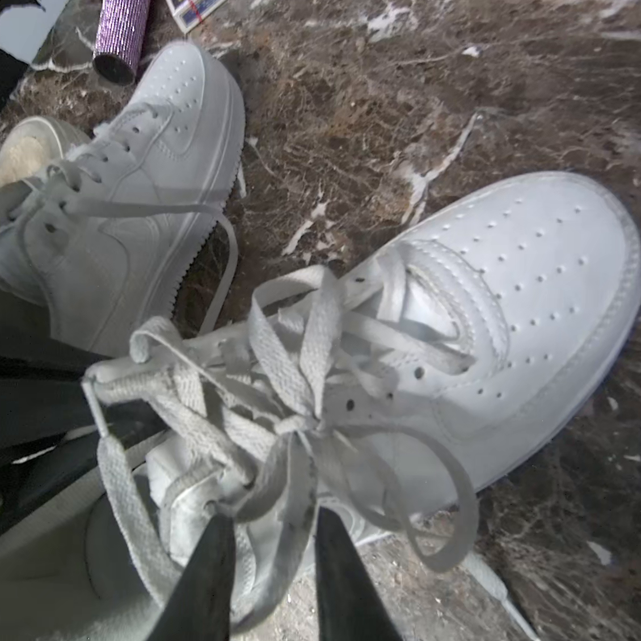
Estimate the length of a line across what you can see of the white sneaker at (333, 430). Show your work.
Physical size ≈ 18.5 cm
Edges: (116, 516), (637, 311)
Apparent size = sqrt((637 - 116)^2 + (516 - 311)^2) = 560 px
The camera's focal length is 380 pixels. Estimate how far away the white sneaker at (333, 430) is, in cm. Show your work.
Depth = focal length * physical size / apparent size = 380 * 18.5 / 560 = 12.6 cm
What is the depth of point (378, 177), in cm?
22.7
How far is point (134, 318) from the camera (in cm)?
22.5
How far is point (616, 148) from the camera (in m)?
0.18
